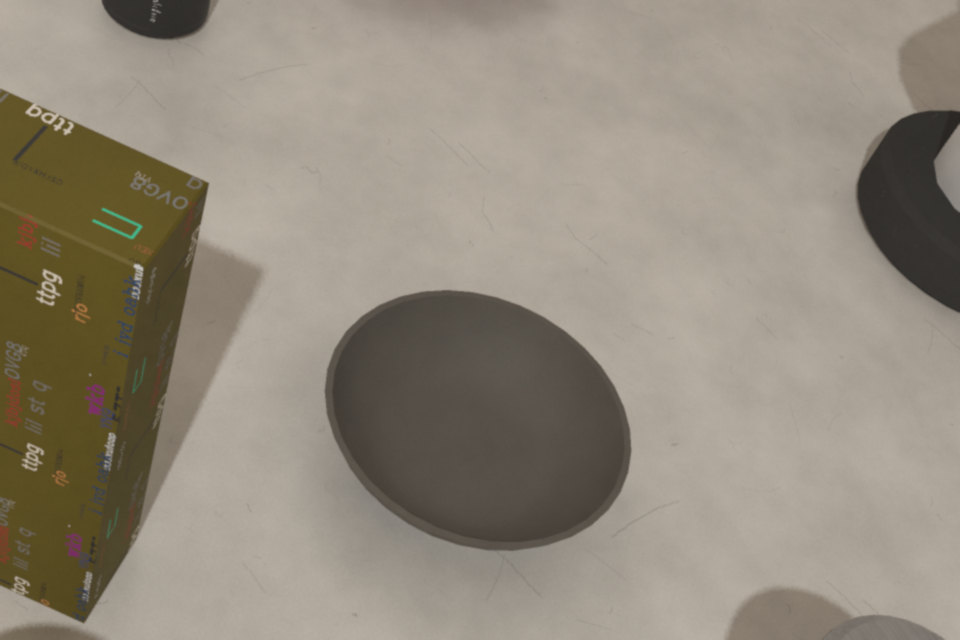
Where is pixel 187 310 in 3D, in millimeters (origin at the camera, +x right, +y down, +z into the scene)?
(-123, -4, 600)

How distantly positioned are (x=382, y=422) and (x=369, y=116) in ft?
0.636

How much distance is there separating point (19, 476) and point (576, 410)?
24.3cm

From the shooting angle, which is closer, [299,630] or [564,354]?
[299,630]

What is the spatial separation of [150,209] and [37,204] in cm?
2.9

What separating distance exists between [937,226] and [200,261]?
374 millimetres

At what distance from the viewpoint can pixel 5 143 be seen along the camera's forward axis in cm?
37.7

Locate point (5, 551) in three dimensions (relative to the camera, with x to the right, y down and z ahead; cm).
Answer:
(-16.0, 7.8, 47.9)

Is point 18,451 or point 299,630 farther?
point 299,630

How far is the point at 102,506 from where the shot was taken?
1.451 feet

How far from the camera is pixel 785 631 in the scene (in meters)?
0.581

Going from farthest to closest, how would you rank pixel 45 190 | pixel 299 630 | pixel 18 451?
pixel 299 630, pixel 18 451, pixel 45 190

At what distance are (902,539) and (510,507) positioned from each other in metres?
0.185

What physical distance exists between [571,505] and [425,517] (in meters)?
0.060

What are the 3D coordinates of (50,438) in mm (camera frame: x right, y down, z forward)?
(-129, 35, 426)

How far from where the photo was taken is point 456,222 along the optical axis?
2.238 ft

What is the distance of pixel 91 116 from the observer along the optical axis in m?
0.658

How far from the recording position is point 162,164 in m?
0.388

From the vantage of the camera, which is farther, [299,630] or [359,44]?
[359,44]

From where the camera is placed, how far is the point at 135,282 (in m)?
0.367

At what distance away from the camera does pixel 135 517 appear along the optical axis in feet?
1.648

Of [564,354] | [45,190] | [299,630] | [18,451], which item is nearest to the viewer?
[45,190]

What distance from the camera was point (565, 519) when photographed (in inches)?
22.13
